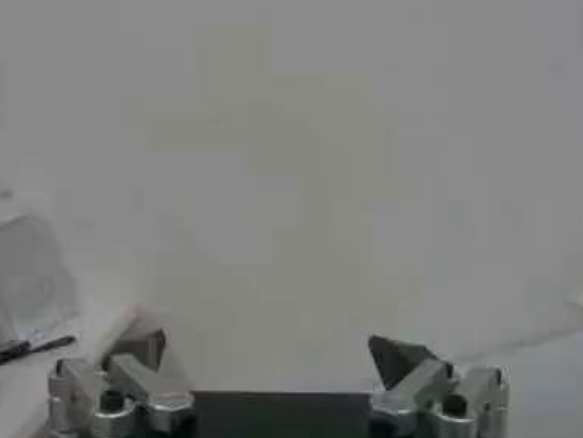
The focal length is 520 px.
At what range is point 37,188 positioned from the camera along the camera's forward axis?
0.673 metres

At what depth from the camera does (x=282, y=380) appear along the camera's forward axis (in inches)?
28.14

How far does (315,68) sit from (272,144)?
0.103 metres

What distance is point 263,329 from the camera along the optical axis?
70.0 centimetres

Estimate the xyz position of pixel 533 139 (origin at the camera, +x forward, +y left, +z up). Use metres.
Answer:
(0.631, -0.279, 0.092)

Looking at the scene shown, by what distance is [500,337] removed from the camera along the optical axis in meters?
0.686

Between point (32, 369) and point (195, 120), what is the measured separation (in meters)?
0.344

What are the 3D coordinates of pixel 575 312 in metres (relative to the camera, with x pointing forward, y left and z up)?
(0.674, -0.348, -0.114)

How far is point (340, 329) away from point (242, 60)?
0.364 metres

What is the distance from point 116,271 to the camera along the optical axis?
0.692 meters

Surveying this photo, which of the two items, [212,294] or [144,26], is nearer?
[144,26]

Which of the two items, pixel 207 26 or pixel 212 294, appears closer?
pixel 207 26

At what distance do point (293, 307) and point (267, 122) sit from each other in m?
0.242

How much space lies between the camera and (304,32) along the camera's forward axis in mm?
616

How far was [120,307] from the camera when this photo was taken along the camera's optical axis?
68.0cm

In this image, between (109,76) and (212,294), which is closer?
(109,76)

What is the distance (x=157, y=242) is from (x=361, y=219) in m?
0.267

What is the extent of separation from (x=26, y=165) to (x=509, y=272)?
638 mm

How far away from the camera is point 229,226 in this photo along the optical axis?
671mm

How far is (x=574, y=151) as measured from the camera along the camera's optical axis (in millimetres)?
632

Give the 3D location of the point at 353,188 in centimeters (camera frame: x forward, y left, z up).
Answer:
(65.4, -7.4, 3.7)
